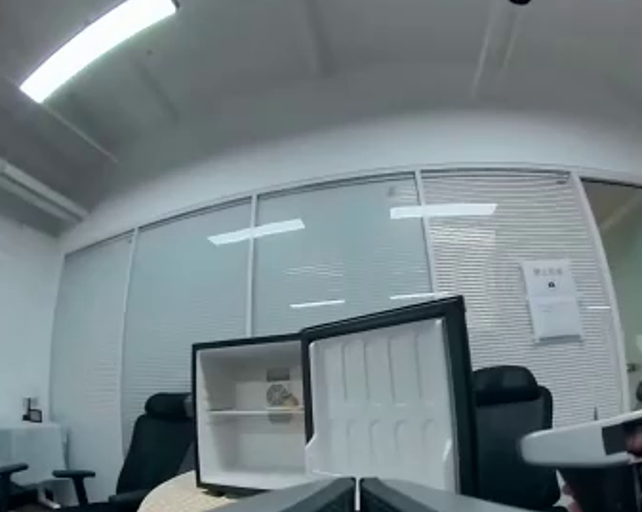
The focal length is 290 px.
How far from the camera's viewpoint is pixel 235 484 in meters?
0.64

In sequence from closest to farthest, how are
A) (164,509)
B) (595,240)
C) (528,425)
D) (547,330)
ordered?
1. (164,509)
2. (528,425)
3. (547,330)
4. (595,240)

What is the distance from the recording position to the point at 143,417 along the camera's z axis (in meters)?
1.43

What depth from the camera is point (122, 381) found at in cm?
173.8

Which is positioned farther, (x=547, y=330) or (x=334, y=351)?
(x=547, y=330)

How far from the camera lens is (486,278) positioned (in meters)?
1.47

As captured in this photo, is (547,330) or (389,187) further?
(389,187)

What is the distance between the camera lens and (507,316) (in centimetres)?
135.2

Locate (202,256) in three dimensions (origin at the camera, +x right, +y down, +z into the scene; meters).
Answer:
(-0.818, -0.023, 1.987)

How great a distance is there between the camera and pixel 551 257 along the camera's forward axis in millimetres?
1438

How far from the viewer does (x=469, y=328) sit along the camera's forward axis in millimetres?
1373

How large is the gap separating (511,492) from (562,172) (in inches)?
79.87

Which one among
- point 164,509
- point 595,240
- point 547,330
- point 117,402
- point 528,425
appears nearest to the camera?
point 164,509

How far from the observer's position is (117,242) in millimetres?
2317

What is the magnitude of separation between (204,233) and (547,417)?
2350mm

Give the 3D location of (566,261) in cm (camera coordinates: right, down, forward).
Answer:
(144.7, -5.4, 140.5)

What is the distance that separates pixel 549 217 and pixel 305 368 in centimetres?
180.1

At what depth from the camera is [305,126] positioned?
2264mm

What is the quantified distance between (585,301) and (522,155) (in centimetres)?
108.5

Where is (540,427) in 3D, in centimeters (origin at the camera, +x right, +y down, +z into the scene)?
(96.6, 69.3, 89.1)

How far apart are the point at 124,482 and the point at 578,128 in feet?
12.91

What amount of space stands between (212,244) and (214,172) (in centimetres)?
65.1

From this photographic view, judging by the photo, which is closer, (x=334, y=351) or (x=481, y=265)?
(x=334, y=351)
